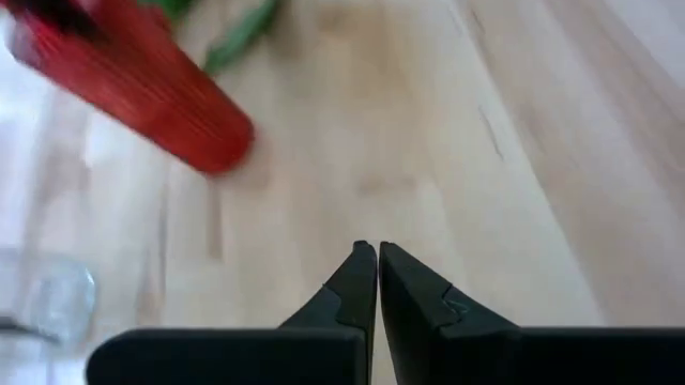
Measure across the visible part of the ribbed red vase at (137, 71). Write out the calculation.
Physical span ≈ 4.9 cm
Edges: (111, 114), (164, 28)
Span in the image = √((164 - 111)² + (114 - 28)²) = 101 px
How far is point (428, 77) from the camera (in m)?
0.208
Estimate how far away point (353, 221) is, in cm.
19.0
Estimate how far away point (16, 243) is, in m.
0.269
